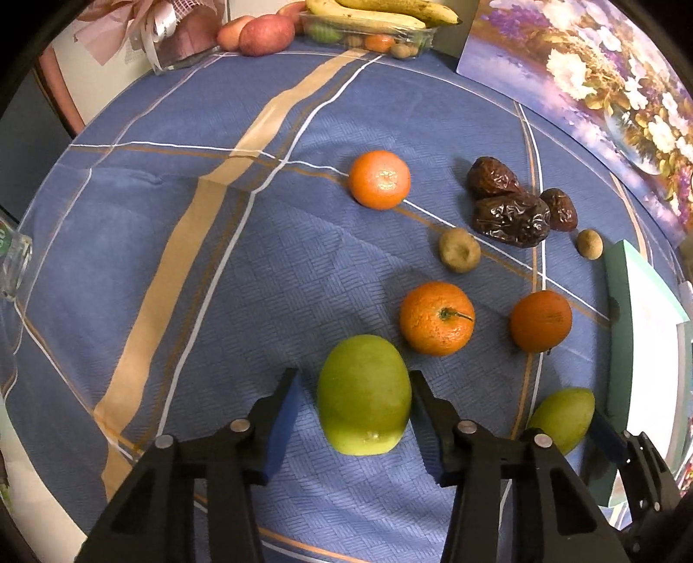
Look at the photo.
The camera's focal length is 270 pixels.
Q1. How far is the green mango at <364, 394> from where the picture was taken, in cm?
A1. 9.1 centimetres.

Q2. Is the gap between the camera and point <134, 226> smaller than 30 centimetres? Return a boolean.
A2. True

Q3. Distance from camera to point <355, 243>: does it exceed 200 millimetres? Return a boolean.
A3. False

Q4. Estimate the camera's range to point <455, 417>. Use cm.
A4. 8.2 centimetres.

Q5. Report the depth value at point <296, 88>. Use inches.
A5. 7.3 inches.

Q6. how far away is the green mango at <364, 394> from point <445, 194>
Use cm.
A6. 13.9 centimetres.

